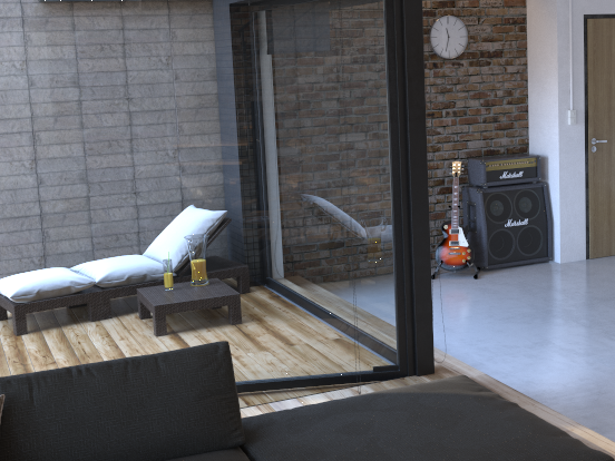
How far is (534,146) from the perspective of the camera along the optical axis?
8.62 metres

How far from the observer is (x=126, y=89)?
4788 mm

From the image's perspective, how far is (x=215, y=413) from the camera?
3.33 metres

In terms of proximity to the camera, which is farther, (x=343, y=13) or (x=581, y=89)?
(x=581, y=89)

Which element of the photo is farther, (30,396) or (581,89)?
(581,89)

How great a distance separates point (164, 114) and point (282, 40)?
0.67 meters

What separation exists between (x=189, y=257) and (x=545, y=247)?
441cm

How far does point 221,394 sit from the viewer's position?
132 inches

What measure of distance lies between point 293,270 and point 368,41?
3.91 feet

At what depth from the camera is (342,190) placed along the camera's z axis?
16.2ft

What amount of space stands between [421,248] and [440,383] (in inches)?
49.9

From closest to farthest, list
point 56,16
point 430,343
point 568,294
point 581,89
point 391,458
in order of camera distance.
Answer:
point 391,458 < point 56,16 < point 430,343 < point 568,294 < point 581,89

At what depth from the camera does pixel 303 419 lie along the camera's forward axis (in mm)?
3539

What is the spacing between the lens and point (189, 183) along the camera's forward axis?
488 cm

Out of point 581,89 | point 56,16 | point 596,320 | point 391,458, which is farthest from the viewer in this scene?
point 581,89

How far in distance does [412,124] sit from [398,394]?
5.35 ft

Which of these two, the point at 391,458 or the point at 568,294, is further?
the point at 568,294

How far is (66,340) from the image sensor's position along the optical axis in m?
4.97

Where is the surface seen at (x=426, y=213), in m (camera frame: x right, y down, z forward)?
(0.60, -0.09, 4.95)

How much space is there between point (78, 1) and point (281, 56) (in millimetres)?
969

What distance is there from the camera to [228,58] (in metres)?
4.79

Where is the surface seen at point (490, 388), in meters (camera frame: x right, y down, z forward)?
(0.96, 0.82, 5.11)

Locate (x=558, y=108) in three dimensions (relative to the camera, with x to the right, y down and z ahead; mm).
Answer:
(2130, -1035, 8212)
